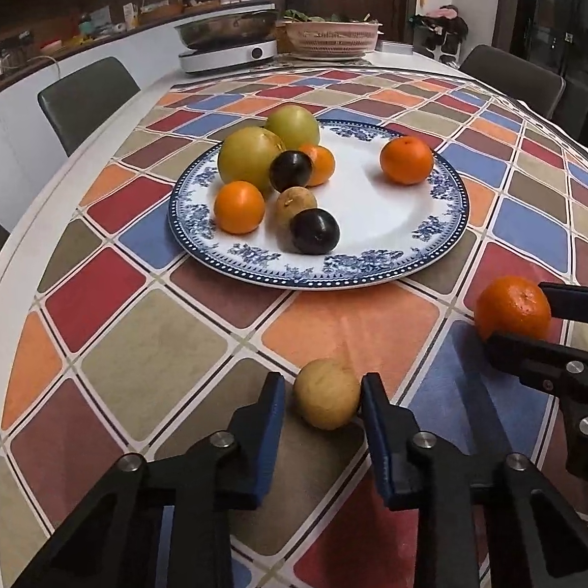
Horizontal direction for moving the blue-and-white plate at (377,242) to the orange at (512,308)? (left/right)
right

left or right: which way does the tan fruit at (326,393) go to reach the orange at (512,308)?
right

Considering only the image's vertical axis, to reach the blue-and-white plate at (377,242), which way does the tan fruit at (326,393) need to move?
up

